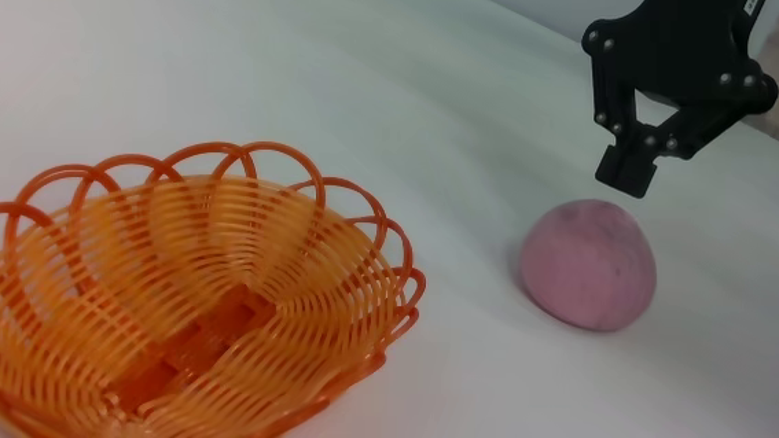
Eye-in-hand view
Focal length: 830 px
The camera sees the peach at a depth of 38.1 cm.
Side to side, the width of the peach is about 6.4 cm.
